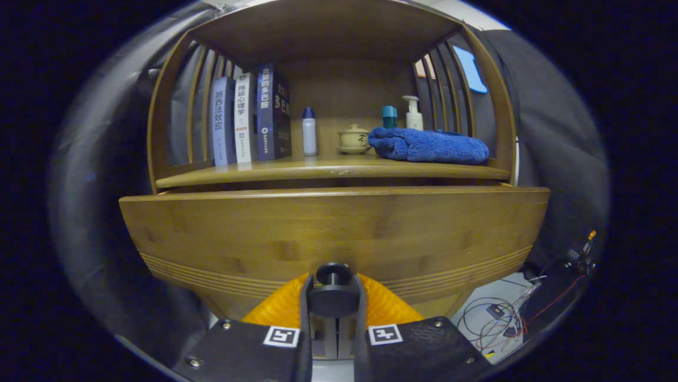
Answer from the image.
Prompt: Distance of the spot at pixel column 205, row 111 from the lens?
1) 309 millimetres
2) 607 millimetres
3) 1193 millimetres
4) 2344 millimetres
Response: 1

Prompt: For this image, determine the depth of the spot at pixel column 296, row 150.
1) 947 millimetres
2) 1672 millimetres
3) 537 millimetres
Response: 3

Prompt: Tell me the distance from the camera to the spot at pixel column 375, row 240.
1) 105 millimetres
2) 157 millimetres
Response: 2

